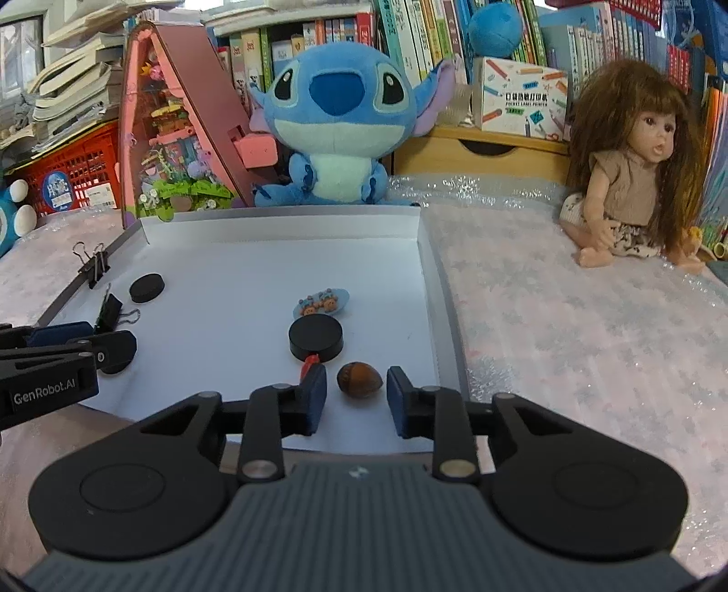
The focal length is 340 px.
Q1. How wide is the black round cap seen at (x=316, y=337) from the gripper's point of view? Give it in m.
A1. 0.033 metres.

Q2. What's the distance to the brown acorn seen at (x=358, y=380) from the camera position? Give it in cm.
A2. 17.3 centimetres.

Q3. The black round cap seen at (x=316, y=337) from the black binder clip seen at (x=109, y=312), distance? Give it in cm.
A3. 17.7 centimetres.

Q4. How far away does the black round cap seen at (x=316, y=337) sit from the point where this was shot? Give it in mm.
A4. 202 millimetres.

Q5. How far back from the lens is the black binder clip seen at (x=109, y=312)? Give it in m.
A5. 0.219 metres.

